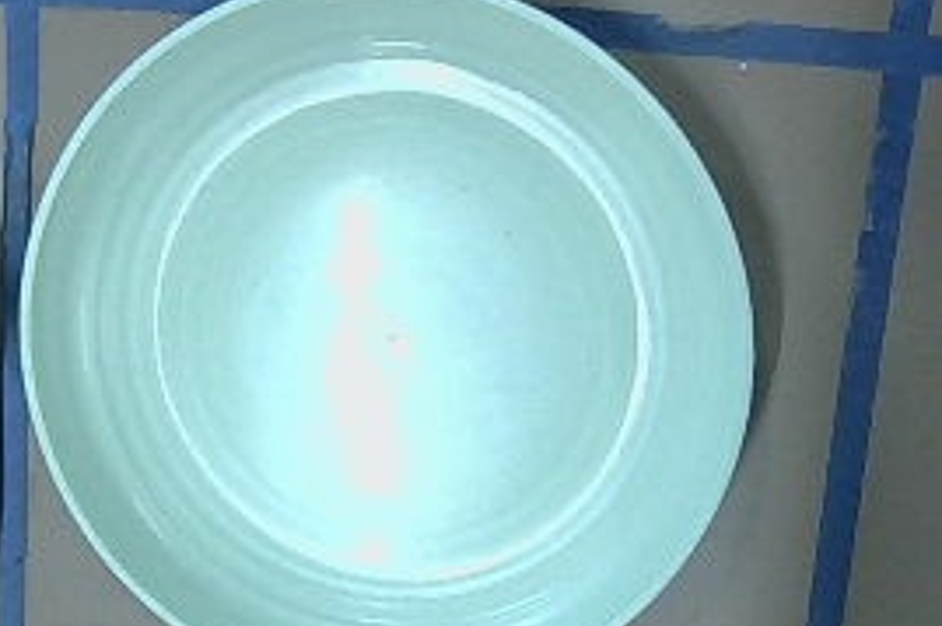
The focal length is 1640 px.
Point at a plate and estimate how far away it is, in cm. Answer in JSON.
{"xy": [386, 351], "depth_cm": 44.9}
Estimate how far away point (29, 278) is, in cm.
43.7
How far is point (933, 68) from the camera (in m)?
0.418
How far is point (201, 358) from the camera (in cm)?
45.6
